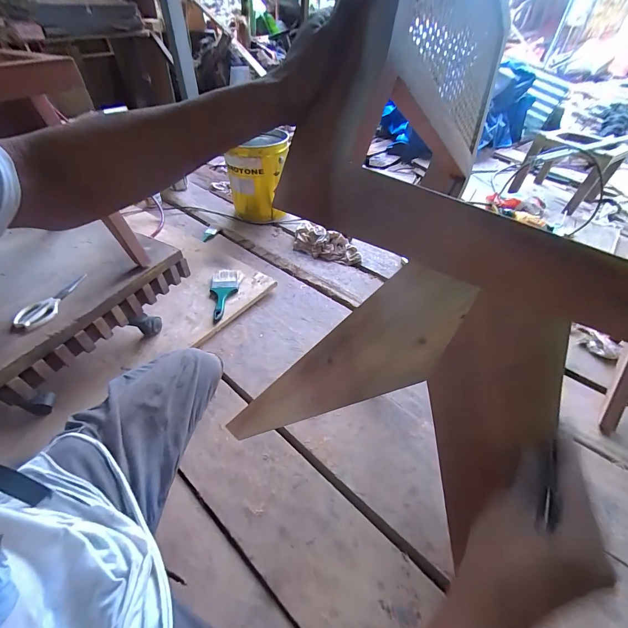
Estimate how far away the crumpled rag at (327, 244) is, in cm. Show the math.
Edge pixels: (294, 234), (361, 257)
Real size ≈ 30.4 cm
Size in the image = √((361 - 294)² + (257 - 234)²) = 71 px
Focal length ≈ 310 px
Distance from the camera = focal length · real size / size in the image = 310 · 30.4 / 71 = 132.7 cm
